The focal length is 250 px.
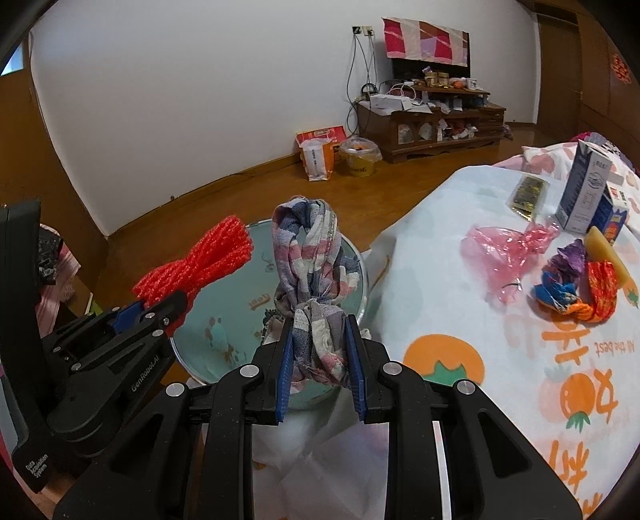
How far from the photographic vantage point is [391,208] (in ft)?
4.239

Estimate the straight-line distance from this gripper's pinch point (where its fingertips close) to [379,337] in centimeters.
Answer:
7.3

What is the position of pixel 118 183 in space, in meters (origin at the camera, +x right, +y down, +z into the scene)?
(-1.591, -0.640, 1.431)

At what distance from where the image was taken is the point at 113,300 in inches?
45.29

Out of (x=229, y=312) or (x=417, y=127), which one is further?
(x=417, y=127)

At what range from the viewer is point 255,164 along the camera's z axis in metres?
1.795

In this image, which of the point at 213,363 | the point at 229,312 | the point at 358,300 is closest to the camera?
the point at 358,300

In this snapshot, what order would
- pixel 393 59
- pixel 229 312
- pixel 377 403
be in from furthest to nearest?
pixel 393 59 > pixel 229 312 > pixel 377 403

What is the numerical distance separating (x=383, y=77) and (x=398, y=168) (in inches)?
33.51

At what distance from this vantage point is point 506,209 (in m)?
0.249

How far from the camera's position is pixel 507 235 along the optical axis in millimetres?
177

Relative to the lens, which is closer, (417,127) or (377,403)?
(377,403)

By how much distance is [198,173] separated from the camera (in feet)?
5.488

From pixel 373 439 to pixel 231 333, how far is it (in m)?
0.277

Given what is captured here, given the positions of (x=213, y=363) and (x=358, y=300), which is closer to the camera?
(x=358, y=300)

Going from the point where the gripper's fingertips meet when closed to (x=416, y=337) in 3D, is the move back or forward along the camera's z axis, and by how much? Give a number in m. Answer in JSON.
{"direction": "forward", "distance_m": 0.038}

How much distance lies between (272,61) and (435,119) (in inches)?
49.13

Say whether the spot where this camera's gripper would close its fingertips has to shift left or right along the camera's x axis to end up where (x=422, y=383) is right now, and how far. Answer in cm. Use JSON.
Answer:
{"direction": "right", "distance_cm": 3.2}

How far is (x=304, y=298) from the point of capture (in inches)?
4.49

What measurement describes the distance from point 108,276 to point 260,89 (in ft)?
5.677

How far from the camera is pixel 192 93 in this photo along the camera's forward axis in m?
1.250

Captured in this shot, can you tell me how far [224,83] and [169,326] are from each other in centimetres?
179.4

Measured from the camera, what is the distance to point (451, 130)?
159.5cm

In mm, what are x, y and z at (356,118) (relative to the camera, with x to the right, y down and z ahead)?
(328, -1177, 1752)

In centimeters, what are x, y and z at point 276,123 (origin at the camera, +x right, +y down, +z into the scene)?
(-29.9, -104.0, 161.7)

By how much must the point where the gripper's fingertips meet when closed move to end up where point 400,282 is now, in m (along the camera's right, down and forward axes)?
(0.072, -0.019, 0.078)

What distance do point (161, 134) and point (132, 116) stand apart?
0.296 meters
